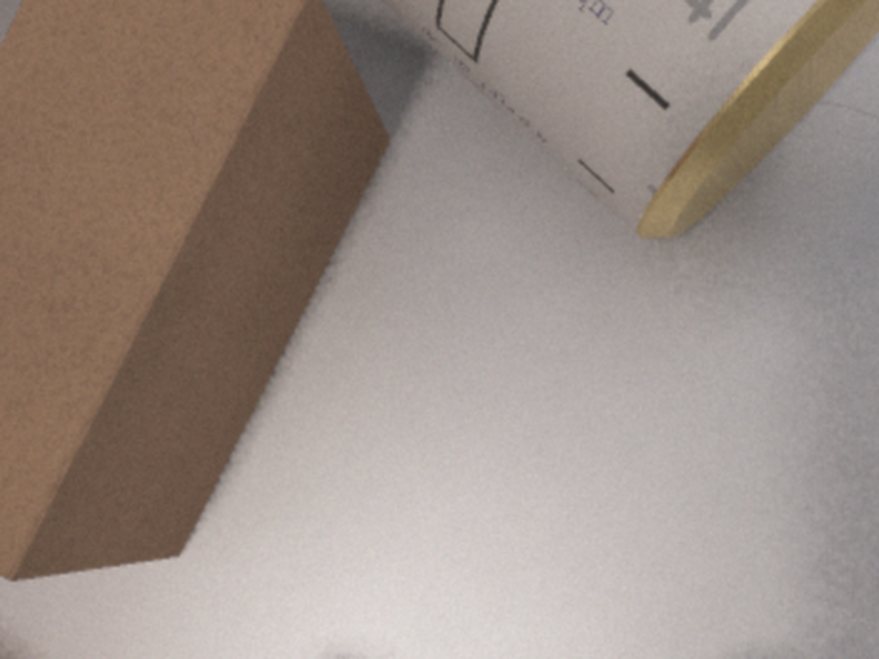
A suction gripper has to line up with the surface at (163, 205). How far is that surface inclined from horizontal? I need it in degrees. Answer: 0
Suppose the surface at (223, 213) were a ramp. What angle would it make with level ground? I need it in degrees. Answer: 90
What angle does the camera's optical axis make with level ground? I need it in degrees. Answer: 79
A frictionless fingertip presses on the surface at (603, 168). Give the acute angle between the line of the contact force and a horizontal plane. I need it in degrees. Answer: 15
